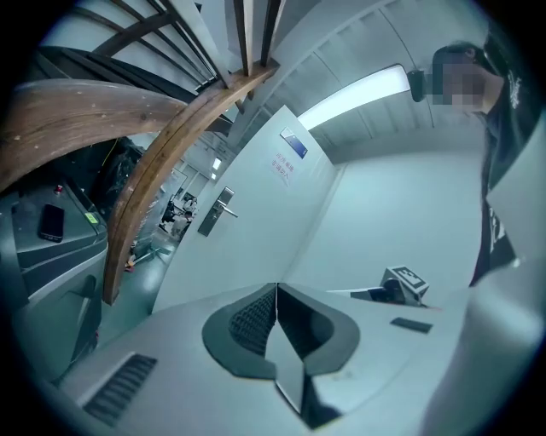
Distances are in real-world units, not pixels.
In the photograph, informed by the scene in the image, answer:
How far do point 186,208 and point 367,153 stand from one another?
15.004 ft

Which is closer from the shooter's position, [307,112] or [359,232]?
[359,232]

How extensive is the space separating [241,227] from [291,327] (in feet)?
2.767

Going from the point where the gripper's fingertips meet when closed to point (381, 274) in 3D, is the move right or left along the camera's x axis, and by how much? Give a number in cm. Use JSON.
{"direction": "right", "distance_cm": 68.9}

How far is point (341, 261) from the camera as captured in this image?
885 millimetres

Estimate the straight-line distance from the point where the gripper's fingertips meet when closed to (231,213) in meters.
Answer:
0.771

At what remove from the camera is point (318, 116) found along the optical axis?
1.061 metres

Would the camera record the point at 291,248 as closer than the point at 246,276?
No

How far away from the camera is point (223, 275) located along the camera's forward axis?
0.868 meters

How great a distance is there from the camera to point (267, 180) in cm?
93.4

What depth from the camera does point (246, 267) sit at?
0.952m

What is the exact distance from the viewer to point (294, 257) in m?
1.184

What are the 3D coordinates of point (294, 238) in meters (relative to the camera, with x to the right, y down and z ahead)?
(0.184, 0.179, 1.144)

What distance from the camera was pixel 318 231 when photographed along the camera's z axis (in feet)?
3.818

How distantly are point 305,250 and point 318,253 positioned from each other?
0.132 metres

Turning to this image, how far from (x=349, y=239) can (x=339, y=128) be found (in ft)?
4.662

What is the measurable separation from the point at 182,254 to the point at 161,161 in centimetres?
58.0

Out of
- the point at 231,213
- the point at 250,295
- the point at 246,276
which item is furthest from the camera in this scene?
the point at 246,276

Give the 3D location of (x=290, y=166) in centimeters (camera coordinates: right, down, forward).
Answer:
(13.3, -42.8, 101.4)

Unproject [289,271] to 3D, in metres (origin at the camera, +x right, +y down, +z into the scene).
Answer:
(0.144, 0.501, 1.156)

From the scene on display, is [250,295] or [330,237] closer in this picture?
[250,295]

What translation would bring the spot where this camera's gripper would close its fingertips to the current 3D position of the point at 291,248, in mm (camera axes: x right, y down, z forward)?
(146, 220, 1033)

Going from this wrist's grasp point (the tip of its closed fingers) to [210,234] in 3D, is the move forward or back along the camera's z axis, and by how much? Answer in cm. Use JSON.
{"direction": "forward", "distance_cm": 67.9}

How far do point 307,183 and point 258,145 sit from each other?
546 millimetres

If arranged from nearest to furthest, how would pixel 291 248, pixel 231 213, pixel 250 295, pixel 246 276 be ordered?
pixel 250 295 → pixel 231 213 → pixel 246 276 → pixel 291 248

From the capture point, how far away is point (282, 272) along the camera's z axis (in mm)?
1139

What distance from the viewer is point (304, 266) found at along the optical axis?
1076 mm
